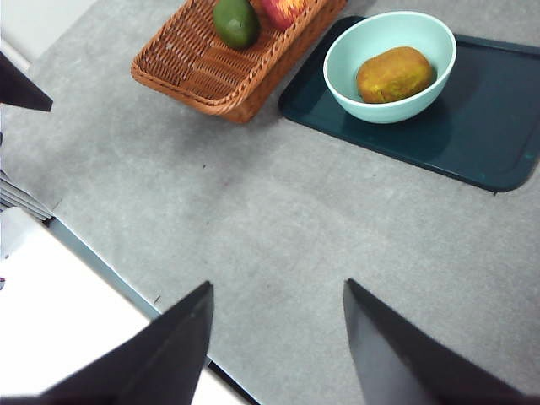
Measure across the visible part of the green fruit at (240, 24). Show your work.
Real size ≈ 5.7 cm
Edge pixels: (214, 24), (259, 24)
Size in the image = 259 - 214 = 45 px
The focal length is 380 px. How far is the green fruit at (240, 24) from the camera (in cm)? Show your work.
Depth = focal length * real size / size in the image = 380 * 5.7 / 45 = 48.1 cm
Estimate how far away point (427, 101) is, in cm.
34.5
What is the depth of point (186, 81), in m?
0.524
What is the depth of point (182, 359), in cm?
9.3
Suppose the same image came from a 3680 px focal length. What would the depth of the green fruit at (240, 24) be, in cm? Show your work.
Depth = focal length * real size / size in the image = 3680 * 5.7 / 45 = 466.1 cm
